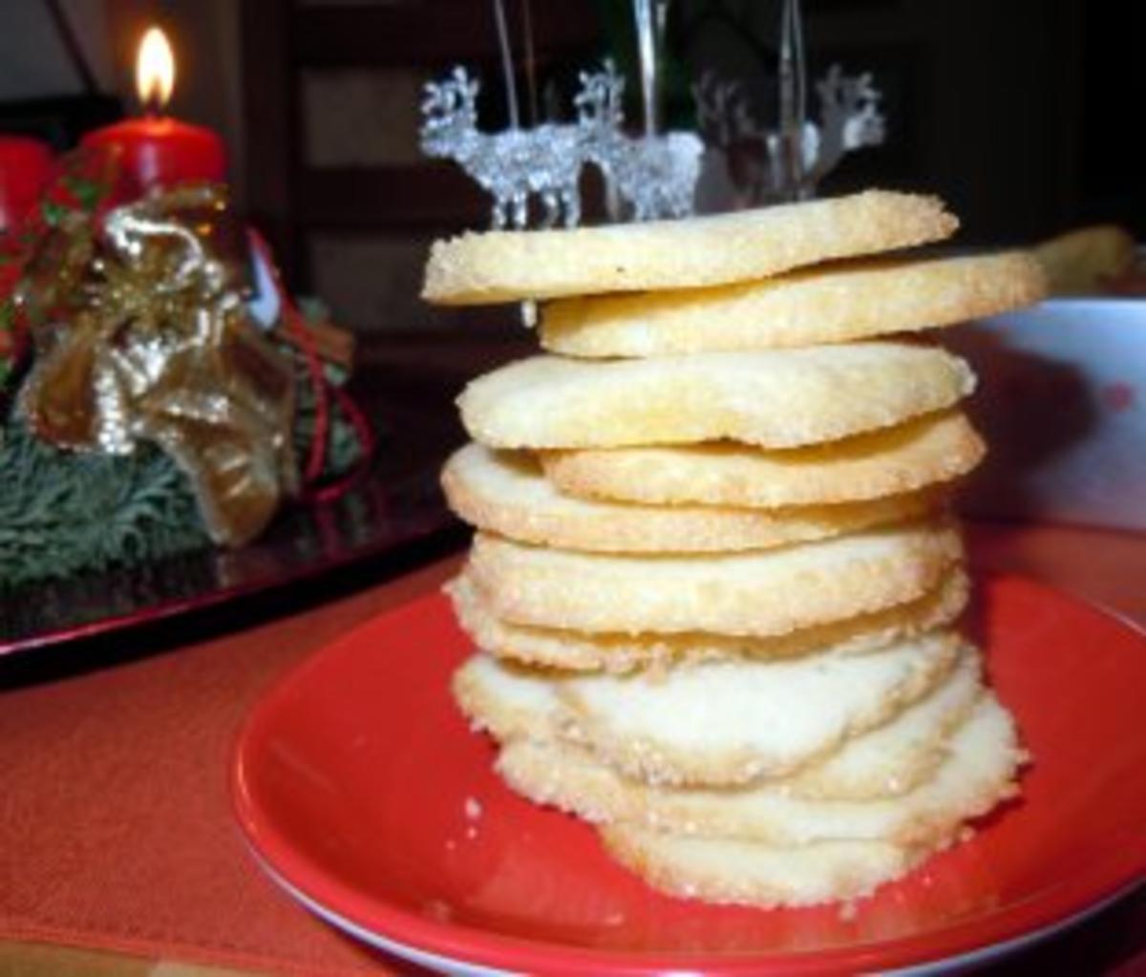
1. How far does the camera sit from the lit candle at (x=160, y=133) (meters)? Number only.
0.594
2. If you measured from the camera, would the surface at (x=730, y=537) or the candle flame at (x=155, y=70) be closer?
surface at (x=730, y=537)
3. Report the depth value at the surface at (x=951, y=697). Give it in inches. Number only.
16.3
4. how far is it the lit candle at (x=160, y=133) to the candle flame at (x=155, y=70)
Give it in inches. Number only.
1.1
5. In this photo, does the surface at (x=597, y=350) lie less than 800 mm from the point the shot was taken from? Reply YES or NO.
YES
